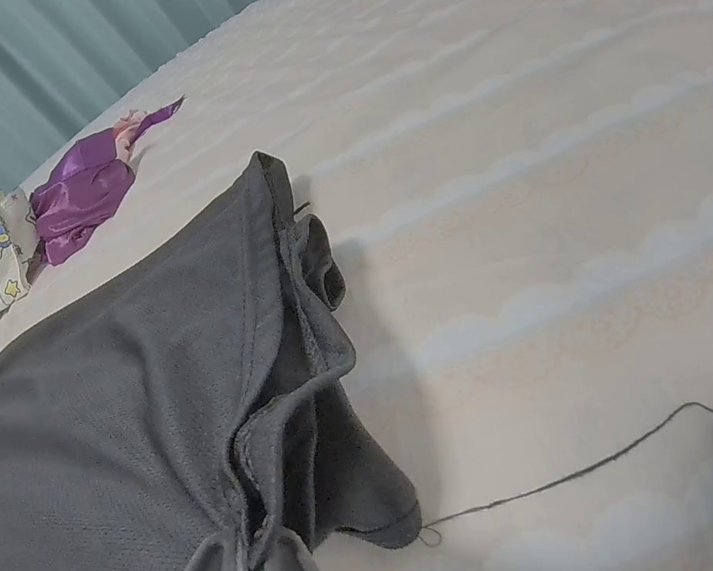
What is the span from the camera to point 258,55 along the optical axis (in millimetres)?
528

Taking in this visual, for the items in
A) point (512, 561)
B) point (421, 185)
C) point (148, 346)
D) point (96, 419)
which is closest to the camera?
point (512, 561)

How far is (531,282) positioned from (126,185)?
0.423 meters

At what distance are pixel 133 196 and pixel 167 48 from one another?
1341 mm

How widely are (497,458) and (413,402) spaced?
1.32 inches

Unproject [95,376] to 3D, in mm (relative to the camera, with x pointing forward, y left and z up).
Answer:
(158, 122, -42)

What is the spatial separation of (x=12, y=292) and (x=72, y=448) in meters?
0.367

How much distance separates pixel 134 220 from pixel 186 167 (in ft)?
0.241

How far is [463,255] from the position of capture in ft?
0.553

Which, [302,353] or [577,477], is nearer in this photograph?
[577,477]

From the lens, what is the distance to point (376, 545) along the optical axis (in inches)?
4.15

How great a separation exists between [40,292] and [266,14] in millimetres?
725

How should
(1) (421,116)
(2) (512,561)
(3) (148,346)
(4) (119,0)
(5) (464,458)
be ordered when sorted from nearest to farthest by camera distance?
(2) (512,561), (5) (464,458), (3) (148,346), (1) (421,116), (4) (119,0)

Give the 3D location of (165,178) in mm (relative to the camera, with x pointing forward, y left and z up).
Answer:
(370, 189, 114)

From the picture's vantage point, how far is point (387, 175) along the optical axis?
224 mm

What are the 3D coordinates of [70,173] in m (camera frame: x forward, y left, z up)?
(0.389, 0.331, 0.145)

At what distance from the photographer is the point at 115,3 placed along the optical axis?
1.141 meters

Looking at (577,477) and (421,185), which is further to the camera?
(421,185)

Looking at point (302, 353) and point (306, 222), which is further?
point (306, 222)

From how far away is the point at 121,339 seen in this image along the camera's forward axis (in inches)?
6.78

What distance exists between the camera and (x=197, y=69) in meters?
0.692

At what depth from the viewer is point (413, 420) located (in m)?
0.131

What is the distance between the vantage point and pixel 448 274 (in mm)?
165
